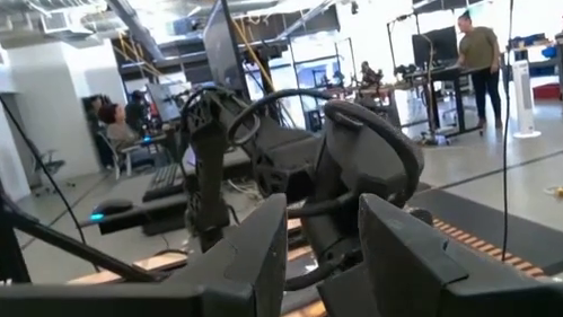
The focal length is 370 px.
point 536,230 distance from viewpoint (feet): 7.0
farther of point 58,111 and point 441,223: point 58,111
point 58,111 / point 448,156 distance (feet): 17.5
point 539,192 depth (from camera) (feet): 8.6
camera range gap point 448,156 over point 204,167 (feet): 10.7
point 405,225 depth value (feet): 0.3
